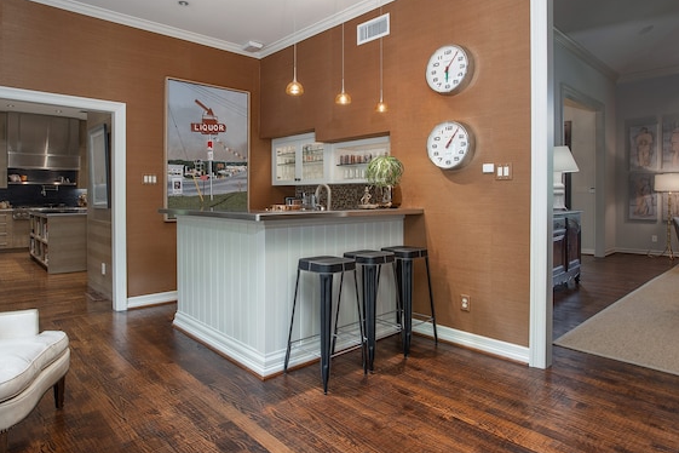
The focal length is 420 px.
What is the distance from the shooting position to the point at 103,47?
14.5 ft

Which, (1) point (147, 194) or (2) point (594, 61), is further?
(2) point (594, 61)

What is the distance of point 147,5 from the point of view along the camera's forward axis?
4260 mm

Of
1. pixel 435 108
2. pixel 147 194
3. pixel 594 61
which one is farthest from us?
pixel 594 61

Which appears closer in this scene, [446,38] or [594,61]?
[446,38]

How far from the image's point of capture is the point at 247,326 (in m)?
3.08

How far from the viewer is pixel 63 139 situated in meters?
9.12

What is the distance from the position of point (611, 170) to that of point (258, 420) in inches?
359

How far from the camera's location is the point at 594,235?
8594 mm

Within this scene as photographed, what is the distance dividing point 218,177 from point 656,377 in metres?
4.74

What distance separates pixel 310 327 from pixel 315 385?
1.67ft

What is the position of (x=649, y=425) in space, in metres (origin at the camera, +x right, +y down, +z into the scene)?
(1.63, 1.05, 2.31)

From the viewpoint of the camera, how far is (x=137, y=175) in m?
4.70

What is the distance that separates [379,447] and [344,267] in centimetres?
110

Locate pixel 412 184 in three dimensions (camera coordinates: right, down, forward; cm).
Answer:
(67, -39, 393)

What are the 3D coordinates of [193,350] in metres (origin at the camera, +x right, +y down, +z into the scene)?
(-1.19, 1.00, 3.38)

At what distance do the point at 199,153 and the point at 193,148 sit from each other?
9 cm

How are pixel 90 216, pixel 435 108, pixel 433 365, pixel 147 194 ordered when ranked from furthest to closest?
pixel 90 216
pixel 147 194
pixel 435 108
pixel 433 365

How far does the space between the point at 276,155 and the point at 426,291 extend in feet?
9.99

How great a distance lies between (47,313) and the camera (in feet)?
14.6

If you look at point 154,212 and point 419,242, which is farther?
point 154,212

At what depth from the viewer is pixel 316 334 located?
10.6 ft

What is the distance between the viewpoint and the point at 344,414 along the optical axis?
7.86 feet
